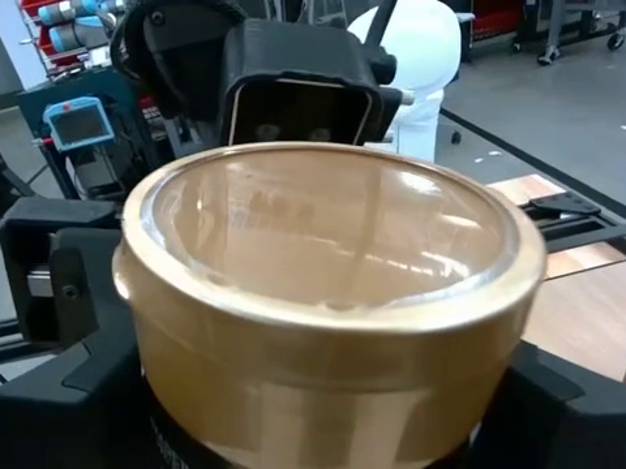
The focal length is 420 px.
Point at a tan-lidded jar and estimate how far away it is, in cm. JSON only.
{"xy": [327, 267], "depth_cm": 9.2}
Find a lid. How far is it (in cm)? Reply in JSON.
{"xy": [330, 233], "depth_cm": 9.2}
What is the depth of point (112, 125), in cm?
231.0
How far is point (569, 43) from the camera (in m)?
3.624
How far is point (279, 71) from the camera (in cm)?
12.7
